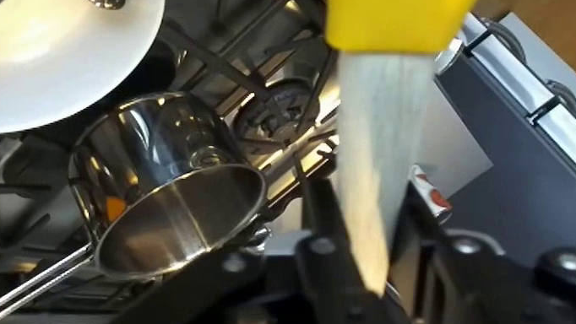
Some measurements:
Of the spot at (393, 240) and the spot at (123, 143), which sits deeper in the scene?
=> The spot at (123, 143), I'd say.
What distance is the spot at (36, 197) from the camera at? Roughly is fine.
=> Depth: 0.65 m.
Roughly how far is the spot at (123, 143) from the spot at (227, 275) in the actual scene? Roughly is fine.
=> Somewhere around 0.44 m.
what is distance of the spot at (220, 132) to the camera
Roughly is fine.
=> That's 0.59 m.
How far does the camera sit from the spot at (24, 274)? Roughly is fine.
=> That's 0.76 m.
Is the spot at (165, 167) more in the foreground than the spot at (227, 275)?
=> No
